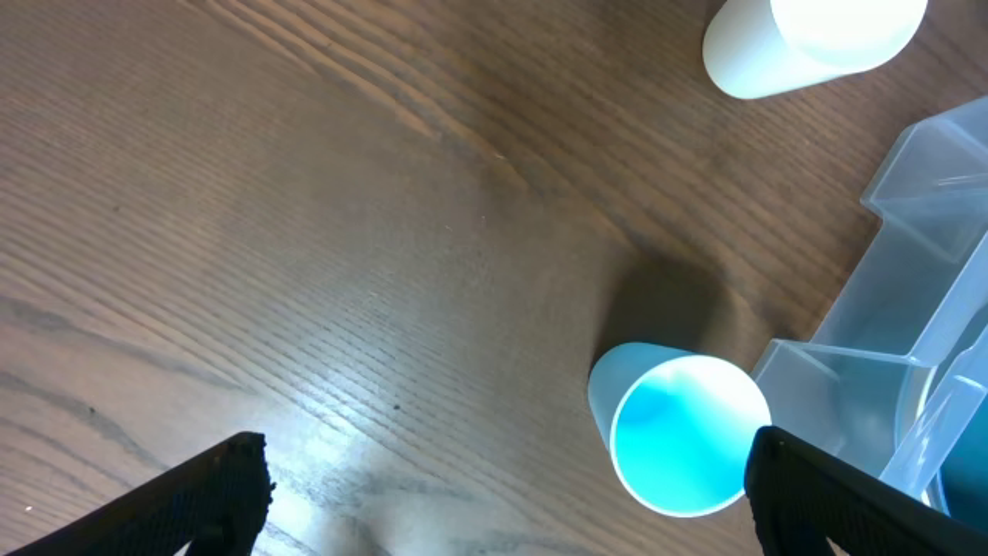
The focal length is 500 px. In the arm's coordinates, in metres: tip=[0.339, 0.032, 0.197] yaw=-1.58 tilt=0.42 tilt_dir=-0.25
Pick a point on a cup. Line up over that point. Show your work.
Cup: pixel (783, 45)
Spot straight below the gripper: (458, 317)
Offset right in the image ~ 0.143 m
Offset up in the image ~ 0.133 m
Image right, in the arm's axes = (cos(yaw), sin(yaw)) = (cos(-1.58), sin(-1.58)) = (-0.009, -1.000)
Image up, in the arm's axes = (-sin(yaw), cos(yaw)) = (1.000, -0.009)
Move = offset right * image right + offset up * image up = 0.143 * (-0.009, -1.000) + 0.133 * (1.000, -0.009) = (0.132, -0.144) m
Target = tip + move = (0.339, 0.032) + (0.132, -0.144) = (0.471, -0.112) m
Length of the move = sqrt(0.132**2 + (-0.144)**2) = 0.195 m
Lined up before moving (within 0.02 m)? 0.195 >= 0.02, so no
